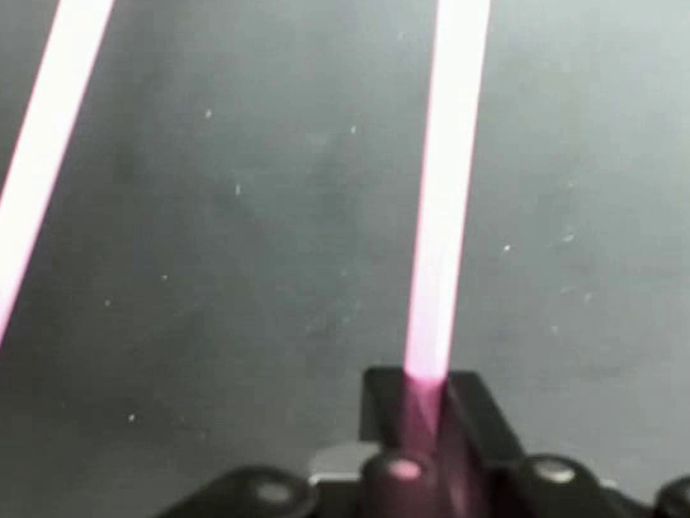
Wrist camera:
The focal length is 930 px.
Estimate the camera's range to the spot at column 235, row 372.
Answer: 271 millimeters
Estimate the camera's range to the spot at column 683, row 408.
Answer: 302 millimeters
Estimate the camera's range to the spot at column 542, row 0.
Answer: 263 millimeters
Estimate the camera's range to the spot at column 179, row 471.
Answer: 275 millimeters
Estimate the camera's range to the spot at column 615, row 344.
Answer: 292 millimeters
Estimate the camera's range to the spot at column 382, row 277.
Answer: 273 millimeters
